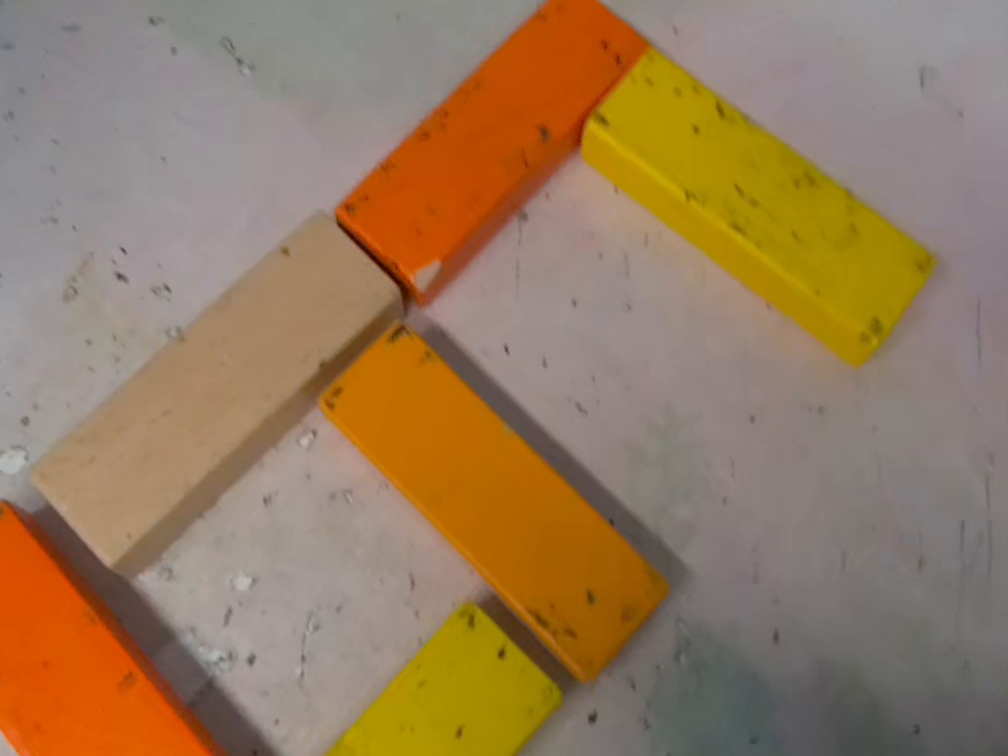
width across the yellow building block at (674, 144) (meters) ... 0.033
